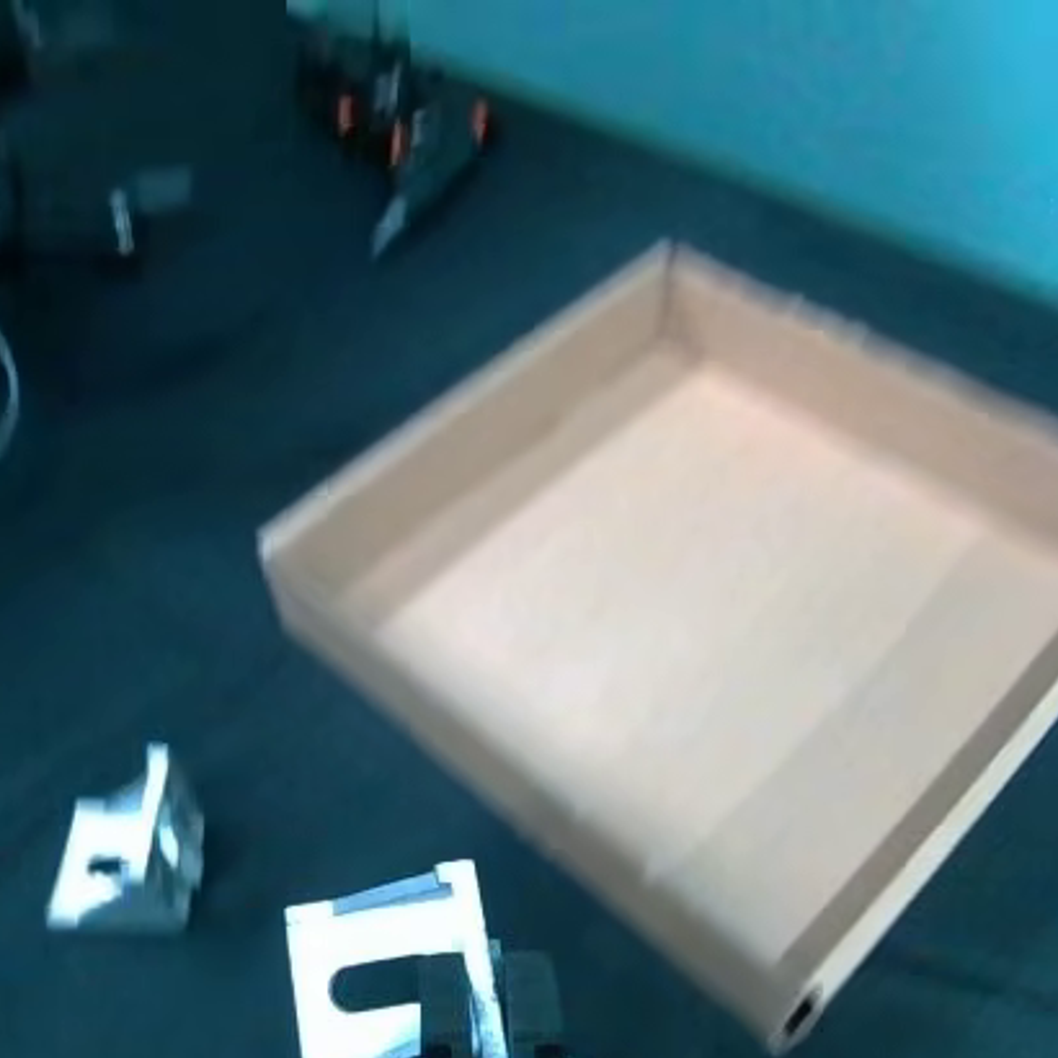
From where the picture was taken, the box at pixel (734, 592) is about 33.4 centimetres away.
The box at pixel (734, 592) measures 20.4 centimetres across.
